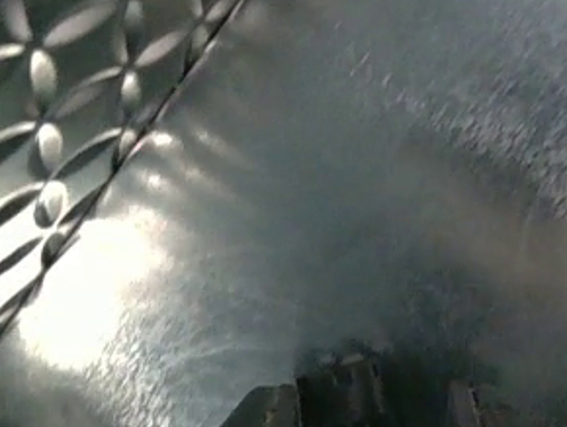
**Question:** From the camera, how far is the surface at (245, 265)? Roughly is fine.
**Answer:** 4 in.

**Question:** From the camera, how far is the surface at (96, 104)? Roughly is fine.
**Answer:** 4 in.

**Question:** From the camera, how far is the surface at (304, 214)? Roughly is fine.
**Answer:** 4 in.

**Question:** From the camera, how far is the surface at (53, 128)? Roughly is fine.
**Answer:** 3 in.

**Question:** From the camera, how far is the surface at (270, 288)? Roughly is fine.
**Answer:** 4 in.

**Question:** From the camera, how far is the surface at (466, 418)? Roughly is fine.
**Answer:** 3 in.

